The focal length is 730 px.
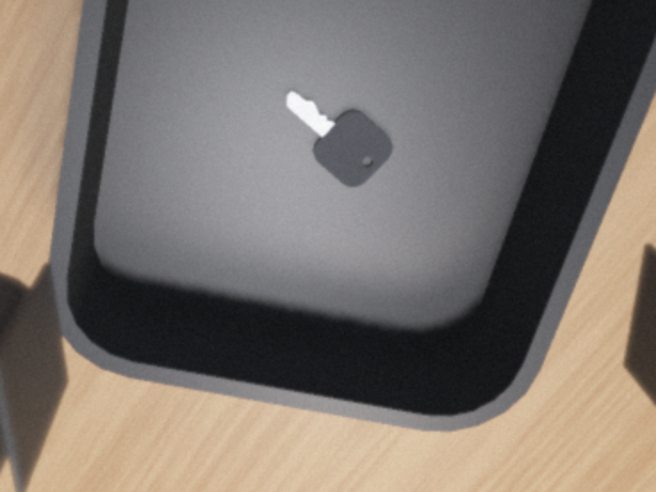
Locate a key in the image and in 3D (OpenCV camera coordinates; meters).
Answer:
(344, 143), at (0.006, -0.041, 0.292)

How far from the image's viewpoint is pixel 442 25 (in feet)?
0.918

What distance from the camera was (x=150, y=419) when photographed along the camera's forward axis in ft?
1.126

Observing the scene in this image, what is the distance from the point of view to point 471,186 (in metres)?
0.308

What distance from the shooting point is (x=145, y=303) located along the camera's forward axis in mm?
307

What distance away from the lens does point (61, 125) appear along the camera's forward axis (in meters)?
0.282

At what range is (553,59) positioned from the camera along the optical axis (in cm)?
29.0

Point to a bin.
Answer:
[387, 15]

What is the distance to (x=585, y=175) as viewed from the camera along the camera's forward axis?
26.5cm

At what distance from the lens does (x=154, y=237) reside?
0.302 meters
